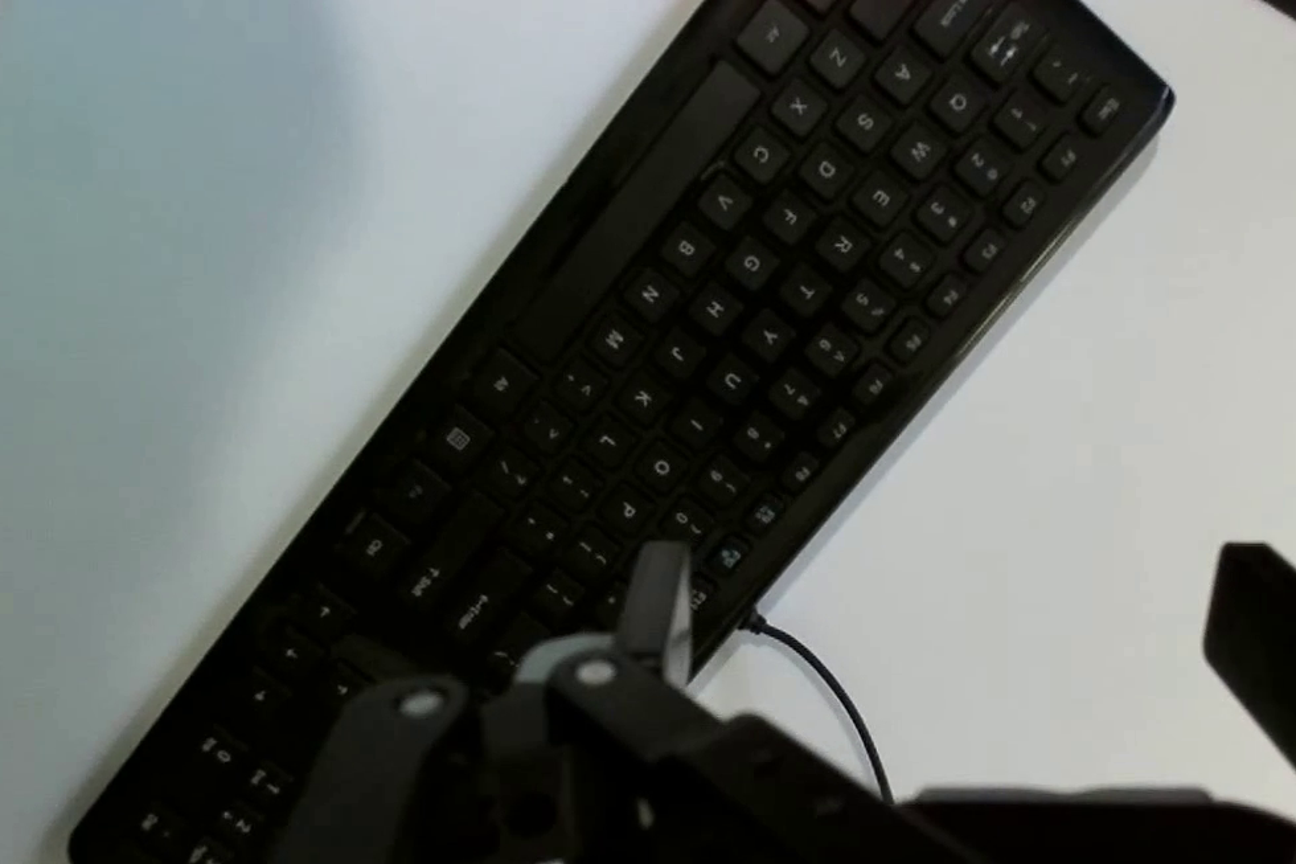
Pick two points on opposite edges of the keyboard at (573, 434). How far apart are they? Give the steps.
Physical span ≈ 13.4 cm
Edges: (452, 331), (761, 593)
Apparent span = √((761 - 452)² + (593 - 331)²) = 405 px
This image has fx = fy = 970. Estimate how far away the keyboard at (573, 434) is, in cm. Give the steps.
Distance = focal length · physical span / apparent span = 970 · 13.4 / 405 = 32.1 cm
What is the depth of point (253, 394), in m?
0.33
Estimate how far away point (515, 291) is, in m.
0.32
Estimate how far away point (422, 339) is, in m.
0.33
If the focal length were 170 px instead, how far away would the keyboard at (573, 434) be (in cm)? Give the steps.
Distance = focal length · physical span / apparent span = 170 · 13.4 / 405 = 5.6 cm
